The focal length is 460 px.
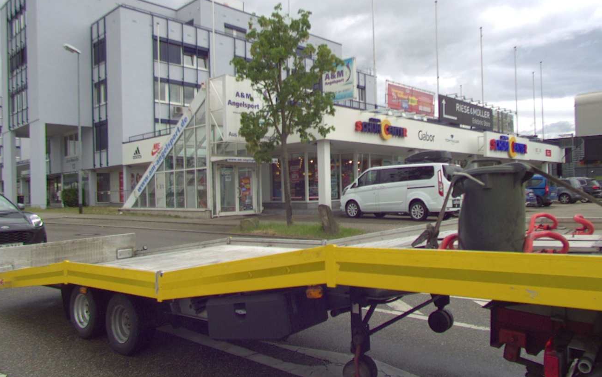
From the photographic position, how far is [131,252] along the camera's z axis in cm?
746

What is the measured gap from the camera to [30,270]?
6349 mm

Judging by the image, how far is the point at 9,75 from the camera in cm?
3812

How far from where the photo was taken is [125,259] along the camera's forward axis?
741 cm
